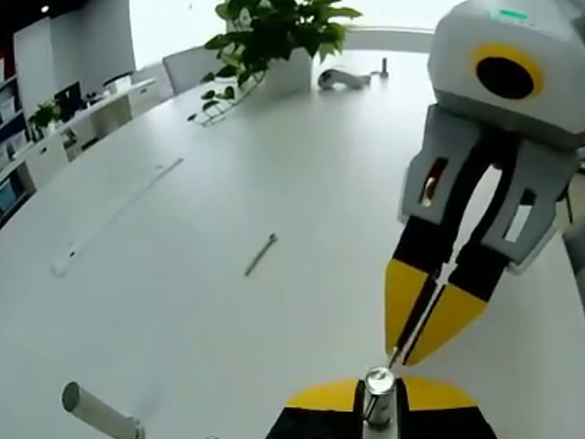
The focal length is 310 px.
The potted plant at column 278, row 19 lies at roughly 680 millimeters from the camera.
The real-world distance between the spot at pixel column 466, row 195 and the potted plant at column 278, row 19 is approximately 762 millimeters.
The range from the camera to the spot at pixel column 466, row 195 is 135 millimeters.
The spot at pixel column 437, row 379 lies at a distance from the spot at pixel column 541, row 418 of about 79 millimeters.
